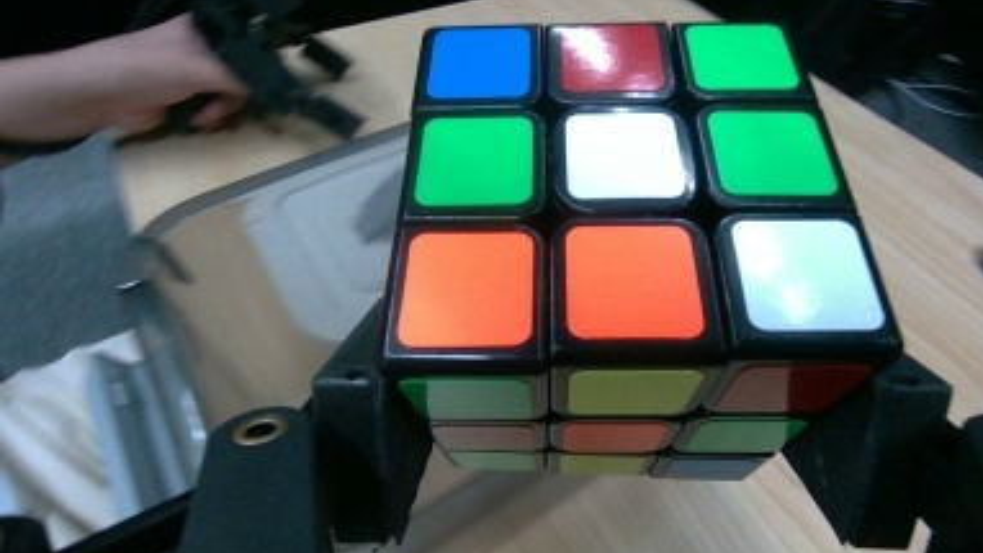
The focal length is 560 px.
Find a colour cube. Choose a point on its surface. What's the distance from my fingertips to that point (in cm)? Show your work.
Where the fingertips would meet: at (588, 330), depth: about 11.2 cm
Colour cube: at (639, 307), depth: about 7.0 cm
Forward = object depth - fingertip depth = 7.0 - 11.2 = -4.2 cm
Right of the fingertips: about 0.3 cm
Down from the fingertips: about -0.5 cm
Distance = sqrt(forward^2 + right^2 + down^2) = sqrt((-4.2)^2 + 0.3^2 + (-0.5)^2) = 4.2 cm
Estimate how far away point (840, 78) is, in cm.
156.1
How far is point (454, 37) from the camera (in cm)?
9.2
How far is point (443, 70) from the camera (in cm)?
8.9
